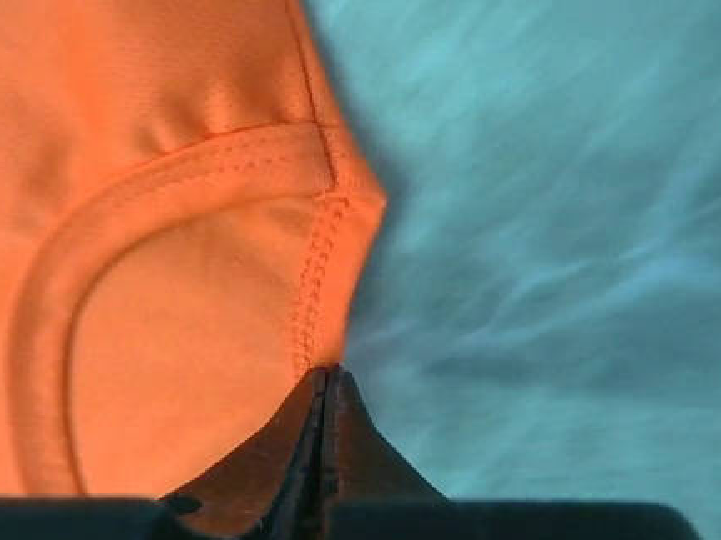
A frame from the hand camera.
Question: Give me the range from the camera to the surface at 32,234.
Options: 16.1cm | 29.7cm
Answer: 16.1cm

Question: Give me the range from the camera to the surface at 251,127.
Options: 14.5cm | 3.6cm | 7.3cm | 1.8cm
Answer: 14.5cm

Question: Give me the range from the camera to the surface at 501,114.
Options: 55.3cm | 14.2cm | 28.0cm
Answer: 14.2cm

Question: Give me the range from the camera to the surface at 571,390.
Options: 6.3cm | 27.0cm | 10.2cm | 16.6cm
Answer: 16.6cm

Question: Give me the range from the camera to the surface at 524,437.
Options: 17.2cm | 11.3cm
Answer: 17.2cm

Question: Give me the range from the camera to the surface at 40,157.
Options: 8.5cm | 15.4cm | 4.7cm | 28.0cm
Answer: 15.4cm

